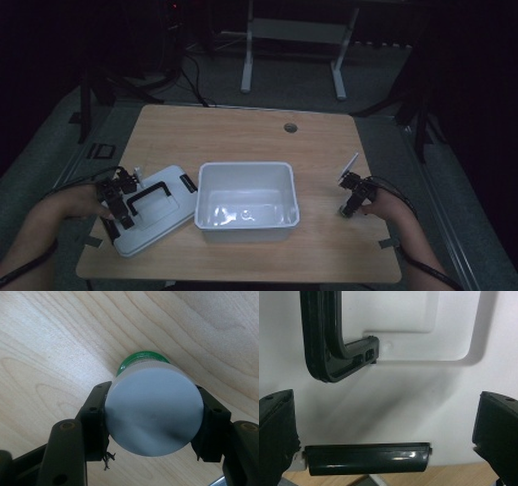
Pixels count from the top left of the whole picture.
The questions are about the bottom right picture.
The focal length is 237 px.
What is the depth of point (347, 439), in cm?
12.7
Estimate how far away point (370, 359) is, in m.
0.101
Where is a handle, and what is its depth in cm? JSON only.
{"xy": [323, 336], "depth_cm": 6.6}
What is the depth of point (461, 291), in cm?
10.6
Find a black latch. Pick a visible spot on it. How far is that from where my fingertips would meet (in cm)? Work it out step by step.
Where the fingertips would meet: at (383, 412), depth ≈ 11.4 cm
Black latch: at (367, 458), depth ≈ 12.8 cm
Forward = object depth − fingertip depth = 12.8 − 11.4 = 1.4 cm
Right of the fingertips ≈ -0.8 cm
Down from the fingertips ≈ 2.6 cm
Total distance = √(forward² + right² + down²) = √(1.4² + (-0.8)² + 2.6²) = 3.1 cm
